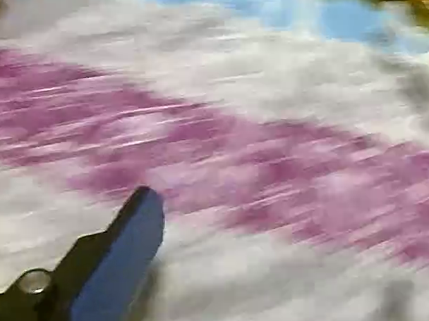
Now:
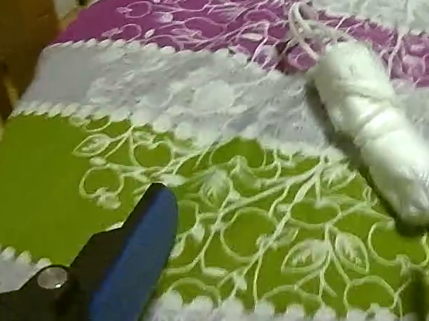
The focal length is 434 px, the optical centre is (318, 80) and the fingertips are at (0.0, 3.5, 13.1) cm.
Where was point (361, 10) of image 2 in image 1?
[207, 85]
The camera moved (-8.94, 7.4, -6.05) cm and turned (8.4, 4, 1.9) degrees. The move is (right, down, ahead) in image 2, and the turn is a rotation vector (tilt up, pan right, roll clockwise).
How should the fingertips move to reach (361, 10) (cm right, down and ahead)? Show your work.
Same point in image 1: (207, 85)
Lens distortion: small
Corrected for the turn = (207, 85) rotated by (-8.4, -4, -1.9) degrees = (174, 154)
Shift in x = 174 − 361 = -187 px
Pixels from centre = 174 − 318 = -144 px
Depth = (focal length × move right − pixels from centre × move ahead) ÷ shift = (434 × (-8.94) − (-144) × (-6.05)) ÷ (-187) = (-3879.96 − 871.2) ÷ (-187) = -4751.16 ÷ (-187) = 25.4 cm
Right of the camera = (x − centre x) × depth ÷ focal length = (361 − 318) × 25.4 ÷ 434 = 2.5 cm
Down from the camera = (y − centre y) × depth ÷ focal length = (10 − 80) × 25.4 ÷ 434 = -4.1 cm
Offset = (right, down, depth) − fingertips = (2.5, -4.1, 25.4) − (0.0, 3.5, 13.1) = (2.5, -7.6, 12.3) cm
Is that point where the fingertips would close? no
